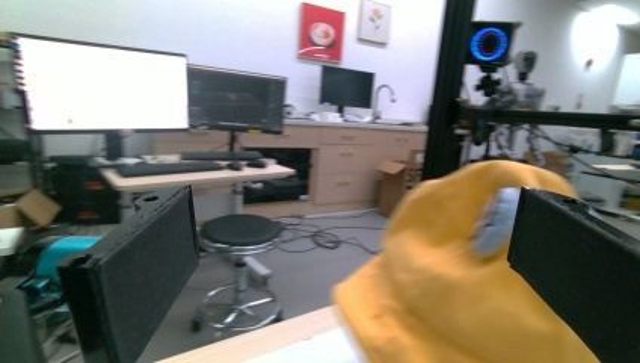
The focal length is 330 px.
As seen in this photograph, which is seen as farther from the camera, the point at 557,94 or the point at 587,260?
the point at 557,94

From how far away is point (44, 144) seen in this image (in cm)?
233.5

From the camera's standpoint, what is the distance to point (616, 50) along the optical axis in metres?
4.84

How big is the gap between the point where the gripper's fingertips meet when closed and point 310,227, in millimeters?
2552

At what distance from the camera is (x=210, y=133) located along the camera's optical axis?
236.5 cm

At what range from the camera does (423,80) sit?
3.91 metres

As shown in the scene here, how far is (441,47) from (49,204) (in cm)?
249.0

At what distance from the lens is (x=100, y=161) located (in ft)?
4.73

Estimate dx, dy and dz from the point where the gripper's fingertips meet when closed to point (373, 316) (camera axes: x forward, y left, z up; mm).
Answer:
(93, -24, -78)

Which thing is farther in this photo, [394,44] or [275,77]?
[394,44]

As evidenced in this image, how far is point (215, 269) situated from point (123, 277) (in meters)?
1.96

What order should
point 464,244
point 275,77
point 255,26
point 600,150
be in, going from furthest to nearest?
1. point 600,150
2. point 255,26
3. point 275,77
4. point 464,244

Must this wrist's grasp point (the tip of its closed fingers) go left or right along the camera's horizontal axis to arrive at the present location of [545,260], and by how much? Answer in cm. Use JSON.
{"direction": "right", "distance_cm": 4.9}

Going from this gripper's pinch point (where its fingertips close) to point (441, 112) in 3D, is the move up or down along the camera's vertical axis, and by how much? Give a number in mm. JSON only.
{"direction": "up", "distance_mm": 265}

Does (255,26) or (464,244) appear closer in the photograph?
(464,244)

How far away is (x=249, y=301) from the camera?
4.613 feet

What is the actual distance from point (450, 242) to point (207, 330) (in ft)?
4.66

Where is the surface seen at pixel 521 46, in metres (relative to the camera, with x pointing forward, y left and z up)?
(4.016, -2.487, 1.665)

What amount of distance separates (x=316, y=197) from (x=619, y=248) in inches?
113.89

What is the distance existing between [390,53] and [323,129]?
4.835 ft

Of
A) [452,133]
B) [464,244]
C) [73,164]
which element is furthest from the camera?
[73,164]

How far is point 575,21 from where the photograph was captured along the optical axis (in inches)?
171.41

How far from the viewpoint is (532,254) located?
3.51 inches

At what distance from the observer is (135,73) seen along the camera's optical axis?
1.42m

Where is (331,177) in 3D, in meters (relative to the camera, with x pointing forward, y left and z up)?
(2.980, -0.101, 0.031)

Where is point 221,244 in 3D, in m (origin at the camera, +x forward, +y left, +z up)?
(1.133, 0.343, -0.218)

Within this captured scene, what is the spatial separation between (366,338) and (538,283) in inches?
5.20
